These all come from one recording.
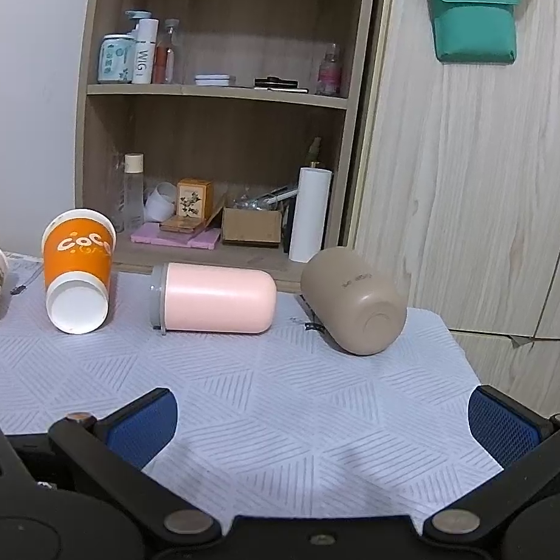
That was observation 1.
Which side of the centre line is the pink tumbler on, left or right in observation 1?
left

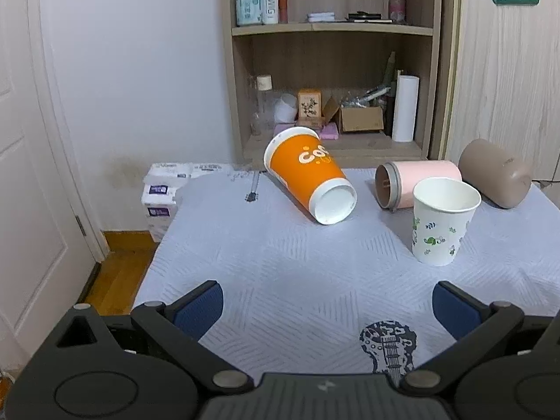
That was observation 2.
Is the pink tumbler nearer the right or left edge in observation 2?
right

